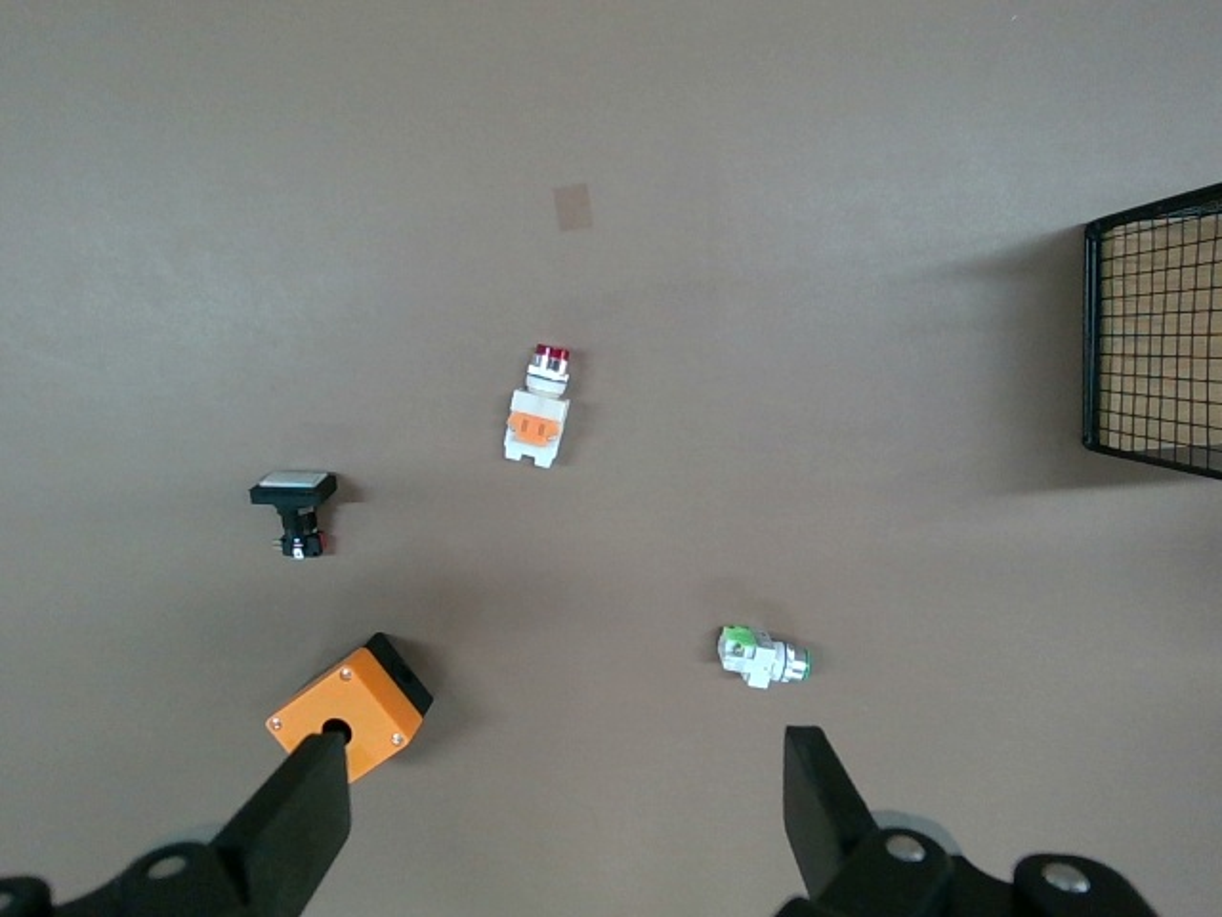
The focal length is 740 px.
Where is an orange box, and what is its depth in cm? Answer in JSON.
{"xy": [371, 698], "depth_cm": 50.8}
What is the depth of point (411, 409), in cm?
53.4
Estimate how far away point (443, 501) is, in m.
0.55
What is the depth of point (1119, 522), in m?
0.53
